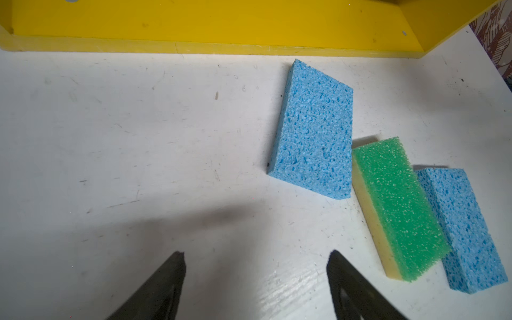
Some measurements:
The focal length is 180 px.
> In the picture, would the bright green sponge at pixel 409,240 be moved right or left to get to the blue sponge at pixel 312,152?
left
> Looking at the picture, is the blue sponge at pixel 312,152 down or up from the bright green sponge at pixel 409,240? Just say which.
up
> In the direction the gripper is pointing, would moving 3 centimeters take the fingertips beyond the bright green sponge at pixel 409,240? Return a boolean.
false
